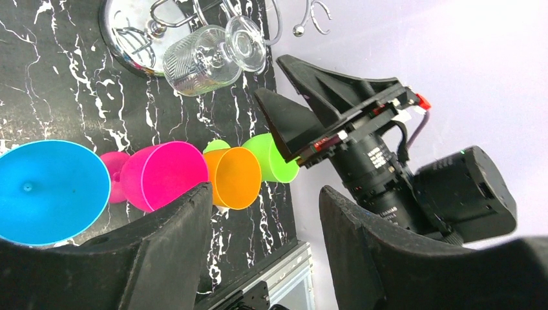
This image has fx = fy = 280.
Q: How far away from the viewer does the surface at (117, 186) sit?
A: It's roughly 40.4 centimeters from the lens.
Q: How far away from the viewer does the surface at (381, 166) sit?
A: It's roughly 26.6 centimeters from the lens.
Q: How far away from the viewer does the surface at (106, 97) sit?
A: It's roughly 40.0 centimeters from the lens.
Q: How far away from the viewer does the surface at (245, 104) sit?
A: It's roughly 61.6 centimeters from the lens.
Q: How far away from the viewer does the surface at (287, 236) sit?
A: It's roughly 72.2 centimeters from the lens.
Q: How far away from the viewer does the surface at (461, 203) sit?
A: It's roughly 22.4 centimeters from the lens.
